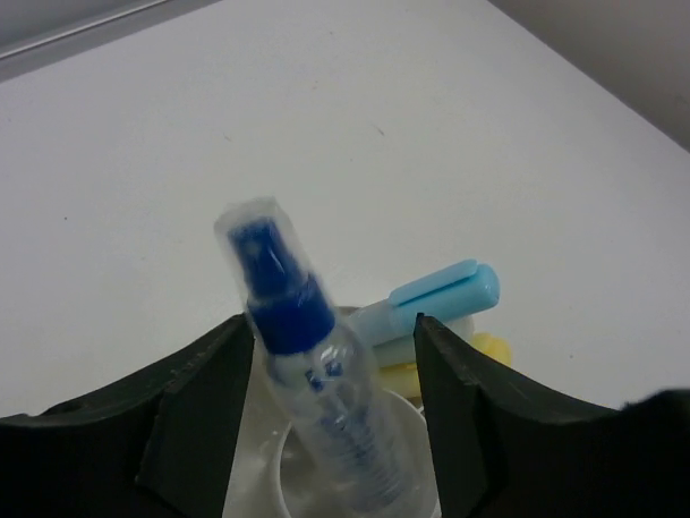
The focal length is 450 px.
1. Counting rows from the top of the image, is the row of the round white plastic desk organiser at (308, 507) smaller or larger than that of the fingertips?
larger
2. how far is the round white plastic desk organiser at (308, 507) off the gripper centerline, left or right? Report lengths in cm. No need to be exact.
1 centimetre left
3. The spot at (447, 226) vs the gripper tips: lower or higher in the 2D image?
higher
